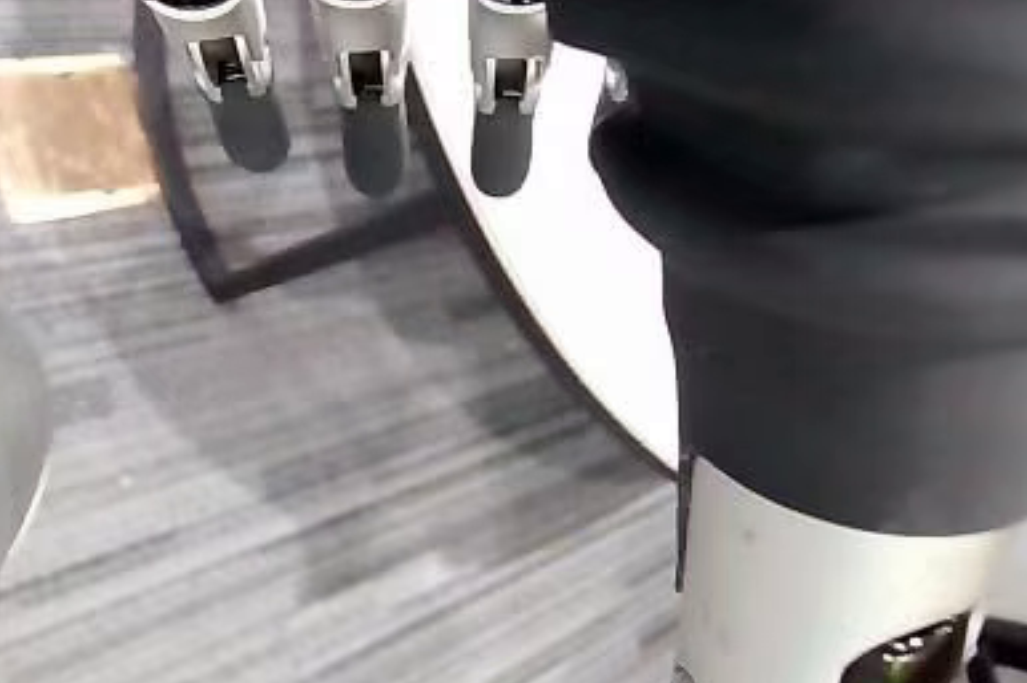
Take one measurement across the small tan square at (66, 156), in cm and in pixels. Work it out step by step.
True span ≈ 10.3 cm
Opposite edges: (45, 55), (79, 214)
Span in pixels = √((79 - 45)² + (214 - 55)²) = 163 px
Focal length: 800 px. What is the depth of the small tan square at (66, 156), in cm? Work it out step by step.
Distance = focal length · true span / span in pixels = 800 · 10.3 / 163 = 50.6 cm
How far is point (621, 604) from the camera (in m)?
0.719
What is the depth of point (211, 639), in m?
0.539
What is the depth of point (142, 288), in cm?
53.4
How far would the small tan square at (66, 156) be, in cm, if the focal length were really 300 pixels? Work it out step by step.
Distance = focal length · true span / span in pixels = 300 · 10.3 / 163 = 19.0 cm
